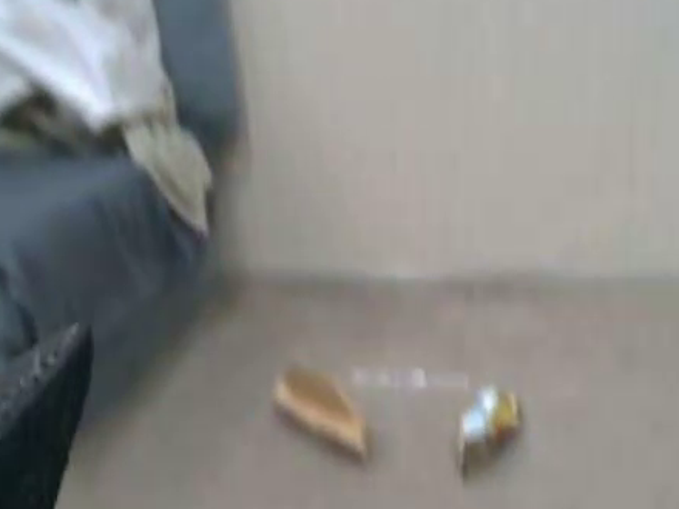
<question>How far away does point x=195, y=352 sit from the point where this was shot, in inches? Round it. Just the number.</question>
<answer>53</answer>
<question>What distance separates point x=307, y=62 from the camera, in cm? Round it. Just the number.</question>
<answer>156</answer>
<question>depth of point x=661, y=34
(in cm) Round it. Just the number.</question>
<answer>143</answer>
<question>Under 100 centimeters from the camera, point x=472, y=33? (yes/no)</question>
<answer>no</answer>
